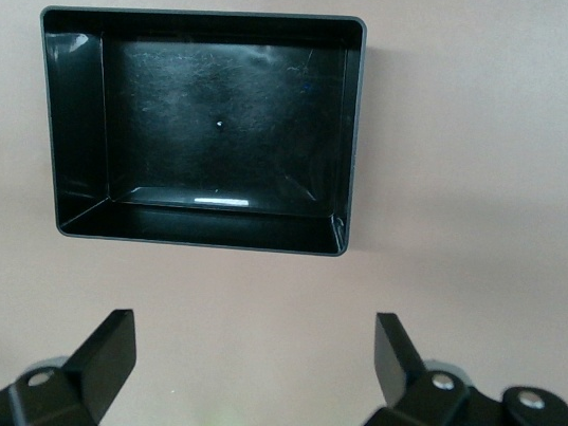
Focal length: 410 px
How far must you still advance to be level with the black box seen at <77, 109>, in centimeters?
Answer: 30.9 cm
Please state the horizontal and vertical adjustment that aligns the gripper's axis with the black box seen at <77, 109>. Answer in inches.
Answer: 8.7 in left, 3.8 in up
